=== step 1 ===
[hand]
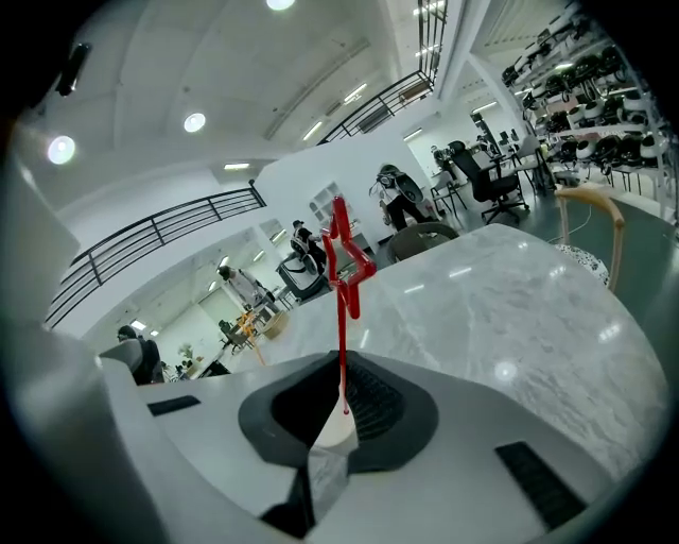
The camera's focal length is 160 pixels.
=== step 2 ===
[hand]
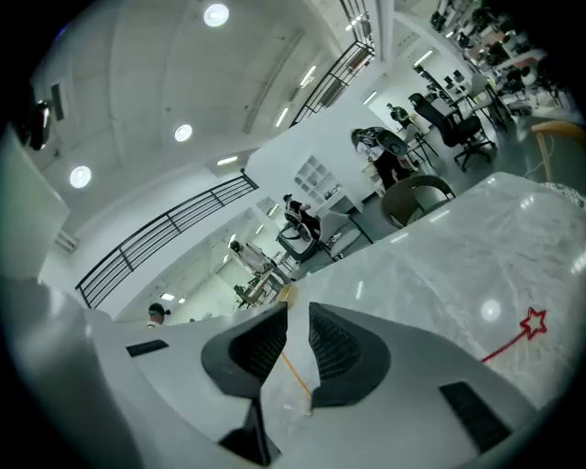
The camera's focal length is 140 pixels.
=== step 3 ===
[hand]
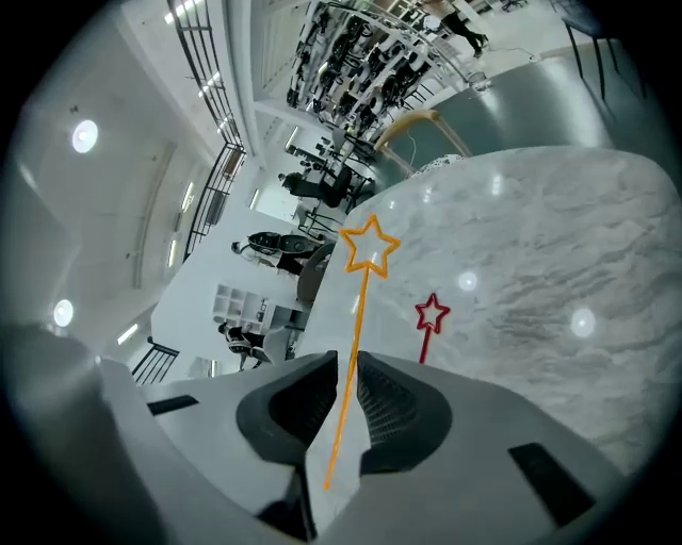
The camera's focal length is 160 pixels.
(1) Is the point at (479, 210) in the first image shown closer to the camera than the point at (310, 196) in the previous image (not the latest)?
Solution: Yep.
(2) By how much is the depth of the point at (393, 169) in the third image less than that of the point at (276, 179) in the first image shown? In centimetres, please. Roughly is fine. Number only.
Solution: 200
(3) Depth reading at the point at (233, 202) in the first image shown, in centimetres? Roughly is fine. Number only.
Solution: 380
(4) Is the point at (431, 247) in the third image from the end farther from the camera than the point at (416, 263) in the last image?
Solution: Yep.
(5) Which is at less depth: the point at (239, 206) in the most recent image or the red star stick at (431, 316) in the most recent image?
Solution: red star stick at (431, 316) in the most recent image
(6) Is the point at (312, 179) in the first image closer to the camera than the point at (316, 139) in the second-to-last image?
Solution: Nope.
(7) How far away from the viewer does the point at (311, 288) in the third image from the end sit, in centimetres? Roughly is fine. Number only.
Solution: 374
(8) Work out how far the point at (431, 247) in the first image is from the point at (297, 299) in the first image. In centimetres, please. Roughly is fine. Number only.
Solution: 346
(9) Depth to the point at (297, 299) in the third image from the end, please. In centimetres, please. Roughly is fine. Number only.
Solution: 397
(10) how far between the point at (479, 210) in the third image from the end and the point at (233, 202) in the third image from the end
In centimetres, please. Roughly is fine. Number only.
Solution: 571
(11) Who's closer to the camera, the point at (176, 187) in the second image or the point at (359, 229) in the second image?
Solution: point at (359, 229) in the second image
